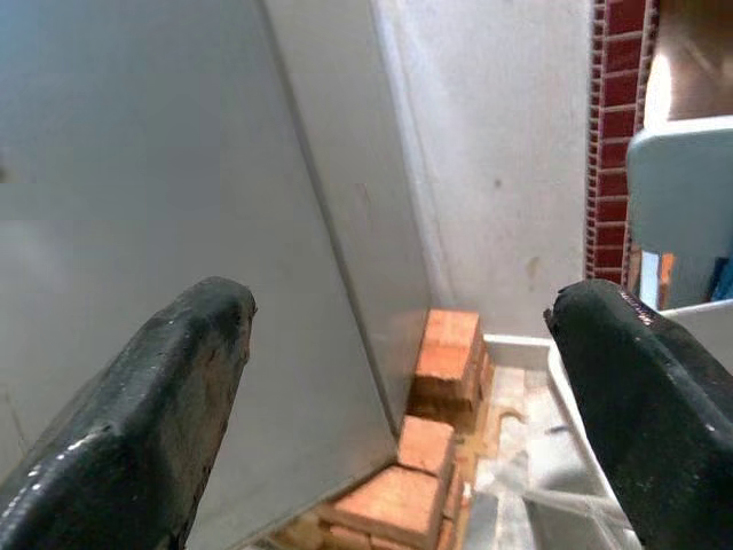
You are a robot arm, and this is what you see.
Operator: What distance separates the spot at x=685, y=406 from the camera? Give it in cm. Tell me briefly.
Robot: The distance from the camera to the spot at x=685, y=406 is 6.1 cm.
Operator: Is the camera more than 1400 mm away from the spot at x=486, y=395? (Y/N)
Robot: N
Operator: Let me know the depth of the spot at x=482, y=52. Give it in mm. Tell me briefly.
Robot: The spot at x=482, y=52 appears at a camera distance of 735 mm.
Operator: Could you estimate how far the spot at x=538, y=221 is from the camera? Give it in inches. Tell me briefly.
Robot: The camera sees the spot at x=538, y=221 at a depth of 34.3 in.
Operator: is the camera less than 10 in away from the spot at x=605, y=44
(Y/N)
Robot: N
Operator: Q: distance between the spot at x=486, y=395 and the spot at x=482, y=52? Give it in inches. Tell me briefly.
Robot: The distance from the spot at x=486, y=395 to the spot at x=482, y=52 is 27.3 in.
